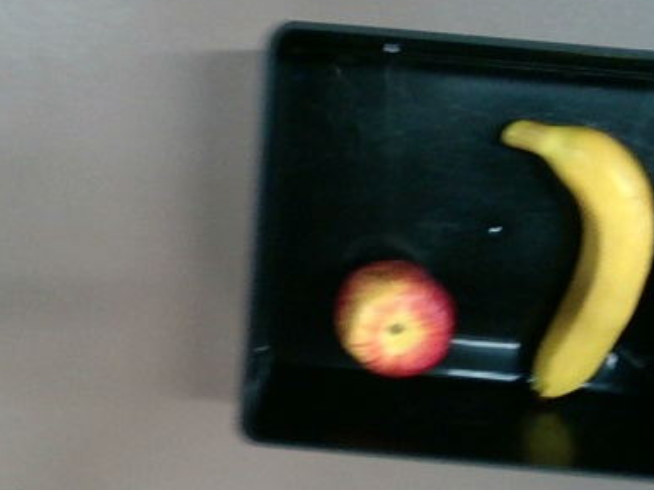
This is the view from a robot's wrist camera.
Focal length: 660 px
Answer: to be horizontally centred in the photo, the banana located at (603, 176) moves left.
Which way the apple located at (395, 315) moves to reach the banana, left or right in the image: right.
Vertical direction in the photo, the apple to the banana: up.
